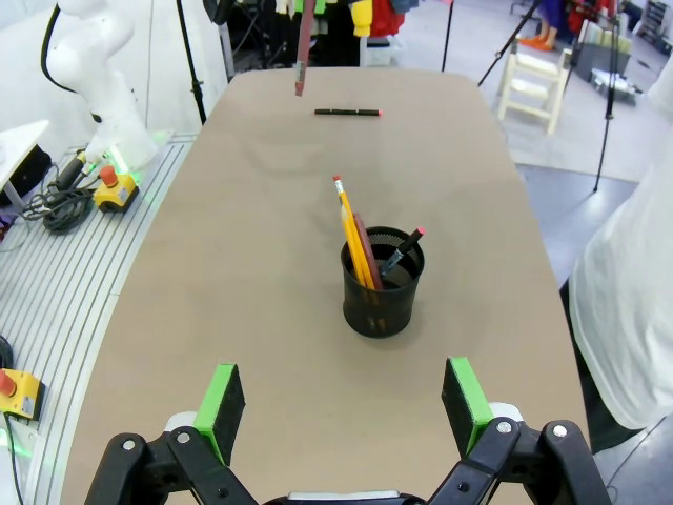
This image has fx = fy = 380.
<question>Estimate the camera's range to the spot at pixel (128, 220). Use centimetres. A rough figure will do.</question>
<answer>Close to 76 centimetres.</answer>
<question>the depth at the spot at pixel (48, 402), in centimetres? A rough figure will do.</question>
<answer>Roughly 50 centimetres from the viewpoint.</answer>
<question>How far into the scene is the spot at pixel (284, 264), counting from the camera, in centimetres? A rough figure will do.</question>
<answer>That's 50 centimetres.</answer>
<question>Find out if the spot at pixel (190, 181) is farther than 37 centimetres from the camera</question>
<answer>yes</answer>
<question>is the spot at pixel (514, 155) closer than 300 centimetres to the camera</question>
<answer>yes</answer>
